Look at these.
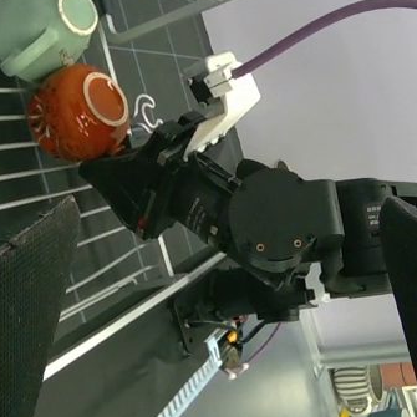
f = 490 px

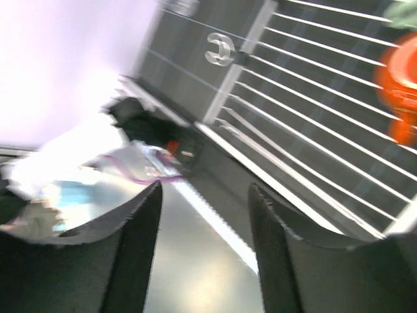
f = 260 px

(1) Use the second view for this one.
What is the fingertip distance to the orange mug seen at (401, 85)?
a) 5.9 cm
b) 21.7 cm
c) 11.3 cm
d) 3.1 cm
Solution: b)
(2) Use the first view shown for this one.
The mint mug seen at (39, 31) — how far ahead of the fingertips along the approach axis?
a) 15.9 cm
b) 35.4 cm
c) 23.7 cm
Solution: c)
